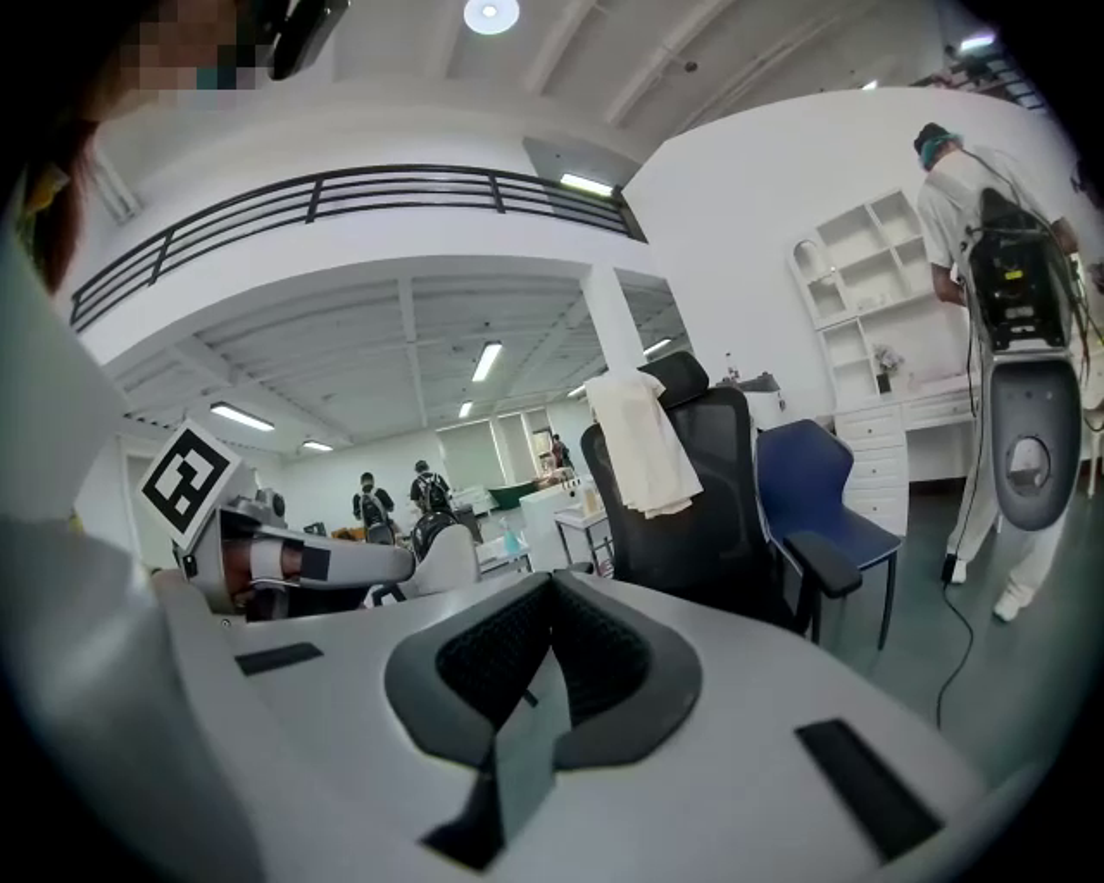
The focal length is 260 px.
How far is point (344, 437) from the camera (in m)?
4.527
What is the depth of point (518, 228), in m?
1.607
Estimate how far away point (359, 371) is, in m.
2.745
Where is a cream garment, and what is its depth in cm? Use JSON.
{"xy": [658, 480], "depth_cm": 68.1}
